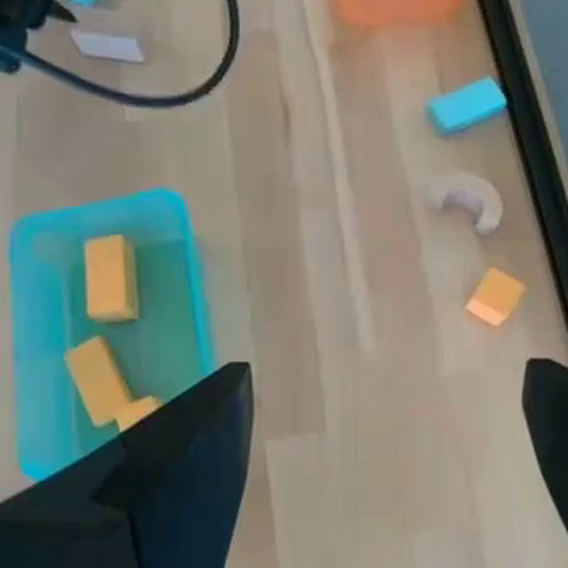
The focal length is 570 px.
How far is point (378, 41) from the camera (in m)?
0.53
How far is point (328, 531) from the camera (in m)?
0.41
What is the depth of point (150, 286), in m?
0.46
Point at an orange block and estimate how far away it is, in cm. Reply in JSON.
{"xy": [494, 298], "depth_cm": 42.2}
